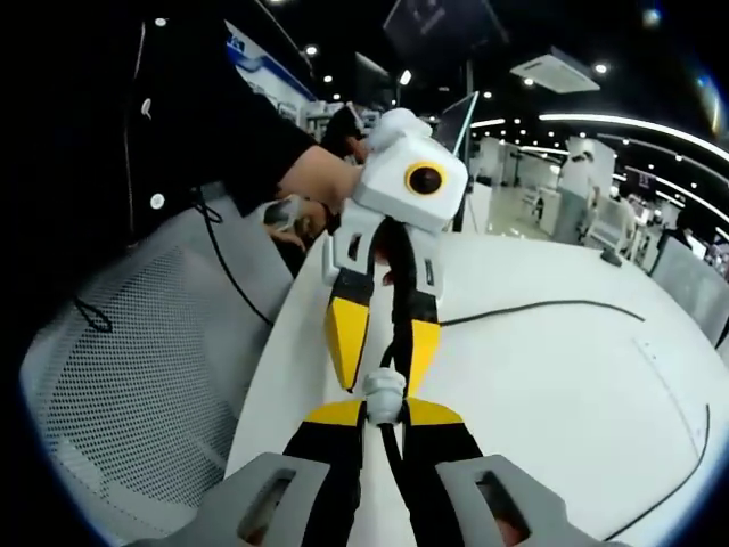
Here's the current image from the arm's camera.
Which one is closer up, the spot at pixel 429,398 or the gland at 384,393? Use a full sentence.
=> The spot at pixel 429,398 and the gland at 384,393 differ in depth, and the closer of them is the gland at 384,393.
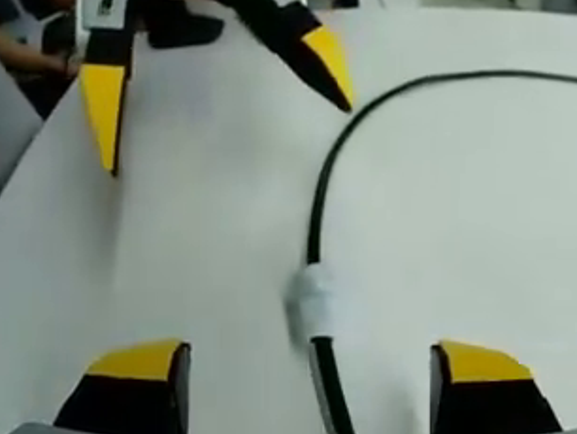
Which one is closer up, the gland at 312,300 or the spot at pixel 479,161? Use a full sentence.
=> The gland at 312,300 and the spot at pixel 479,161 differ in depth, and the closer of them is the gland at 312,300.
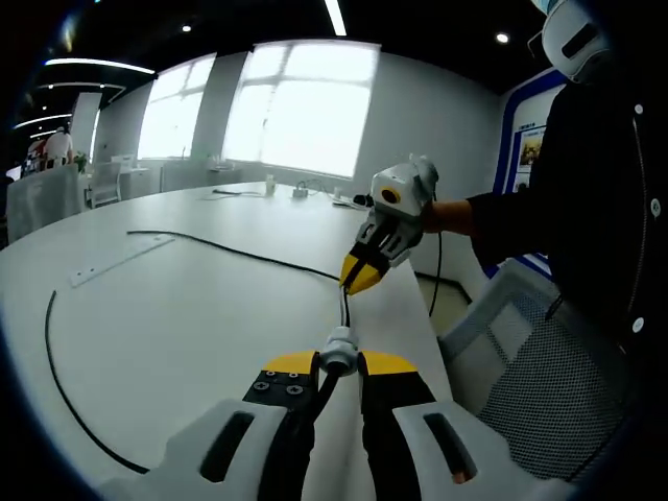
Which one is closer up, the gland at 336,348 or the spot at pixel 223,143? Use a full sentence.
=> The gland at 336,348 and the spot at pixel 223,143 differ in depth, and the closer of them is the gland at 336,348.
